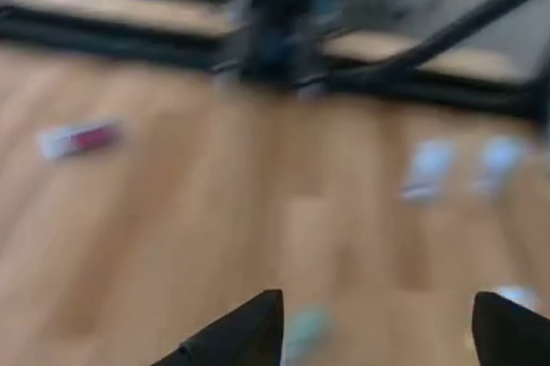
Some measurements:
displacement to the small bottle at pixel (304, 335), fingertip origin, gripper axes
No need to be exact.
Move the gripper 4 centimetres left, 14 centimetres down and 21 centimetres forward.
